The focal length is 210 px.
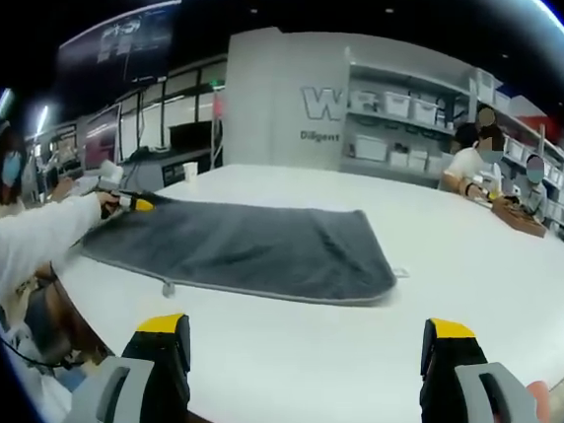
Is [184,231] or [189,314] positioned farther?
[184,231]

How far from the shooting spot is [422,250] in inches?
15.40

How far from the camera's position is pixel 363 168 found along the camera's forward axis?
98.21 inches

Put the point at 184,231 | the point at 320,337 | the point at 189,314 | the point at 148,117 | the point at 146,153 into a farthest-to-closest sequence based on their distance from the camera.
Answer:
the point at 148,117 > the point at 146,153 > the point at 184,231 > the point at 189,314 > the point at 320,337

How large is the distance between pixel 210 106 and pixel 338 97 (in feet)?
7.496

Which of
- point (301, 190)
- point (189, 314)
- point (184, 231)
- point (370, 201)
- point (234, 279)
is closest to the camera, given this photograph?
point (189, 314)

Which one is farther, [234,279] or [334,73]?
[334,73]

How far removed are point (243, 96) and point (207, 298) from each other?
2.946 m

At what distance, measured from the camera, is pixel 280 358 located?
0.187 meters

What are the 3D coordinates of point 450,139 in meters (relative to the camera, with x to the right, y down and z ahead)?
(2.321, -1.081, 2.101)

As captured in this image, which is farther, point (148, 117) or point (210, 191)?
point (148, 117)

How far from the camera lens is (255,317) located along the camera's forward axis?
0.245 metres

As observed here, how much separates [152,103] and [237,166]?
4137 mm

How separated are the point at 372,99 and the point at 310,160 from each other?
122.7 cm

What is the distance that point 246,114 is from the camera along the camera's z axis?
268.4cm

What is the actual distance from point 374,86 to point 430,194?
2.089 m

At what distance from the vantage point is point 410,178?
234.5cm

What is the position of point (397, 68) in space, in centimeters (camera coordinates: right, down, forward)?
(149.6, -199.7, 201.1)

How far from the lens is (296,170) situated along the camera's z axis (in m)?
1.158

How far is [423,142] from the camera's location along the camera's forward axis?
227.0cm

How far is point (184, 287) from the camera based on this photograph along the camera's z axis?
28.8cm

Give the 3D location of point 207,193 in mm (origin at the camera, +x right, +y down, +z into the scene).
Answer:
(-275, -68, 736)

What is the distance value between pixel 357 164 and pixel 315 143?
2.525 feet
